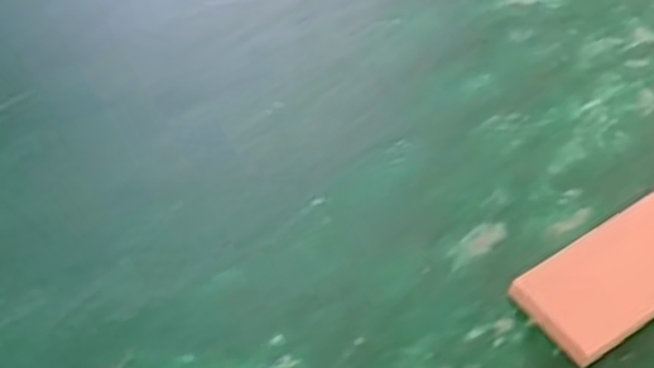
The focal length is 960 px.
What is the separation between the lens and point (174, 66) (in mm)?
897

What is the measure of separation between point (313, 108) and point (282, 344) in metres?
0.247

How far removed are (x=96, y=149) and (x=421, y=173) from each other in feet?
0.919

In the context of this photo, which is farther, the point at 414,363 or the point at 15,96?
the point at 15,96

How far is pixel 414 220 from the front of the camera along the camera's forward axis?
79.3cm

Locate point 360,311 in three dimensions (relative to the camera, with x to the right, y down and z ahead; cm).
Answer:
(2.5, 9.7, 73.1)

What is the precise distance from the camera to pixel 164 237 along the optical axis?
2.482ft

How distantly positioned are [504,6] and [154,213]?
17.42 inches

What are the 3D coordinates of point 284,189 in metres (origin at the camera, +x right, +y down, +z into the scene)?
(-0.036, 0.004, 0.801)

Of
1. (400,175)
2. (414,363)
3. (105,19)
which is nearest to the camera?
(414,363)

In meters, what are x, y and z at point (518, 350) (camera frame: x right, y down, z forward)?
(0.141, 0.123, 0.717)

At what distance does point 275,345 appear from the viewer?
701 millimetres

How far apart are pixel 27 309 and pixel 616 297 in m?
0.443

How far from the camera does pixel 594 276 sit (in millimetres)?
745

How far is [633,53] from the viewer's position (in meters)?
0.945

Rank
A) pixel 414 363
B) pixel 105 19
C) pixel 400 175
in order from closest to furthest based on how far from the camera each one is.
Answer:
1. pixel 414 363
2. pixel 400 175
3. pixel 105 19

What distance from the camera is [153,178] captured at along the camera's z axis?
0.801m

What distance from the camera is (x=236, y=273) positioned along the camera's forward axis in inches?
29.26

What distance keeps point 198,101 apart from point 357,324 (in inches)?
10.53

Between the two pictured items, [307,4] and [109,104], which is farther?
[307,4]

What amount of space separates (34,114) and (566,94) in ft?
1.588

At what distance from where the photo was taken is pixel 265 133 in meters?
0.842

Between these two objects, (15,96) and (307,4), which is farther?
(307,4)
